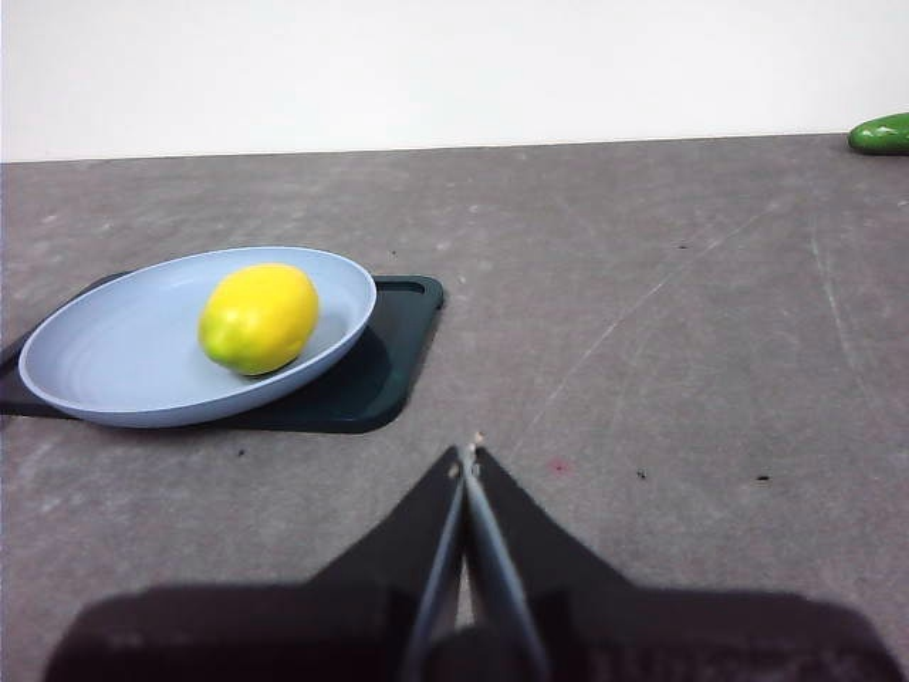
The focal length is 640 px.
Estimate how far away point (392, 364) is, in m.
0.37
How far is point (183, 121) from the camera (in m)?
0.79
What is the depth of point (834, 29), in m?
0.65
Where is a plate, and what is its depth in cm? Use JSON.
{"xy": [100, 363], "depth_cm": 38.5}
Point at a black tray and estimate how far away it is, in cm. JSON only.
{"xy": [385, 372], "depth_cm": 36.8}
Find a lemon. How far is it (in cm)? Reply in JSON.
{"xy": [259, 317], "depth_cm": 33.9}
